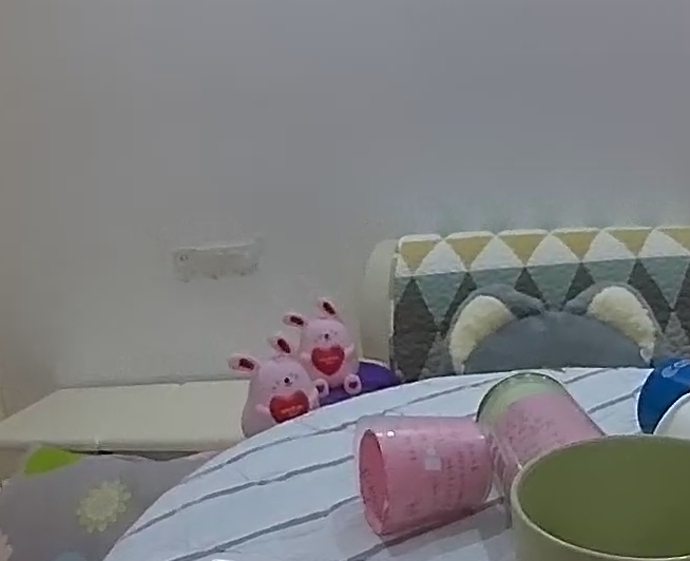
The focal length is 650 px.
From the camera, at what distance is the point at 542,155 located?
1.317m

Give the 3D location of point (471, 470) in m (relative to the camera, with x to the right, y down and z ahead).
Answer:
(0.068, 0.106, 0.346)

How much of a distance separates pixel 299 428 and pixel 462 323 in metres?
0.656

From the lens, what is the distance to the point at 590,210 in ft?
4.273

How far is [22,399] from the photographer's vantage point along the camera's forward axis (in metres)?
1.909

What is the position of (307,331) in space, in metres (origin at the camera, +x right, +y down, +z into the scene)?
(-0.064, 0.084, 1.103)

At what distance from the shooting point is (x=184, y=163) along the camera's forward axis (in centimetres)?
158.9

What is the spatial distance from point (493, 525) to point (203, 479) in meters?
0.225

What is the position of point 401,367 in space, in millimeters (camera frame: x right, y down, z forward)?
(106, 165, 1228)

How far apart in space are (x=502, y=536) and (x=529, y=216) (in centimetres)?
110.0

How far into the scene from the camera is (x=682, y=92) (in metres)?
1.196

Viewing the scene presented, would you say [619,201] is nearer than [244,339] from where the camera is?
Yes

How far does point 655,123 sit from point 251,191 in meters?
0.919

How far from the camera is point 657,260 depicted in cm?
113.5

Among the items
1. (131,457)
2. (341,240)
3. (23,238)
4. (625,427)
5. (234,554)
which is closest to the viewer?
(234,554)

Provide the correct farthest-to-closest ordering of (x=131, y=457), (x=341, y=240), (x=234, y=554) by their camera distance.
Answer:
(x=341, y=240) > (x=131, y=457) > (x=234, y=554)

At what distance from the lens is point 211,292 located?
162.3 cm

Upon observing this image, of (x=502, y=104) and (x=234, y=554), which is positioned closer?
(x=234, y=554)

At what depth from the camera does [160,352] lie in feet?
5.601

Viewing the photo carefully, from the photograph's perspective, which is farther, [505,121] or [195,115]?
[195,115]

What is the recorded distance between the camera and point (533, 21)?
1.273 metres

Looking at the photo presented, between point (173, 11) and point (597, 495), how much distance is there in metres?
1.633

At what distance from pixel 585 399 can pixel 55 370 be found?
1732 mm
